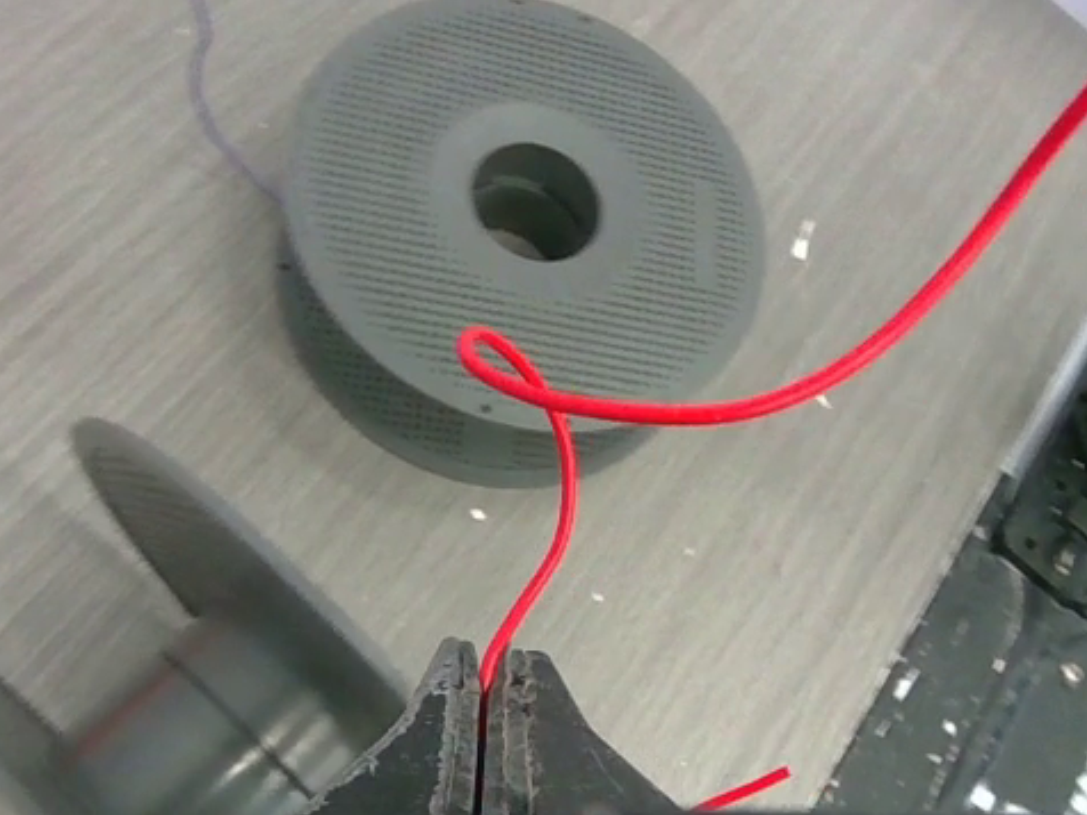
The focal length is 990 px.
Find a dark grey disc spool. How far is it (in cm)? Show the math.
Pixel: (519, 195)
Edges: (301, 350), (704, 102)
Size in the image = √((704 - 301)² + (350 - 102)²) = 473 px
Actual size ≈ 20.4 cm
Distance = focal length × actual size / size in the image = 990 × 20.4 / 473 = 42.7 cm
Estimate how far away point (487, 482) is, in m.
0.423
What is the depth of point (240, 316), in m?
0.417
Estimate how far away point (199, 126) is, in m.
0.437
